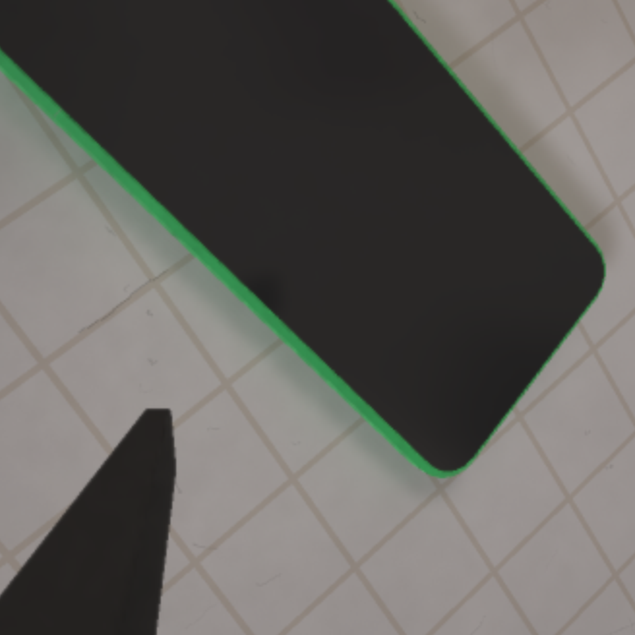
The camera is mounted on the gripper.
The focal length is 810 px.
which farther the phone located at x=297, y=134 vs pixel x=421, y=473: Pixel x=421, y=473.
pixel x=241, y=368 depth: 18 cm.
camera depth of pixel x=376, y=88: 17 cm.
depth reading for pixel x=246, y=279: 16 cm.
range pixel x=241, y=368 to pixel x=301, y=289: 2 cm.
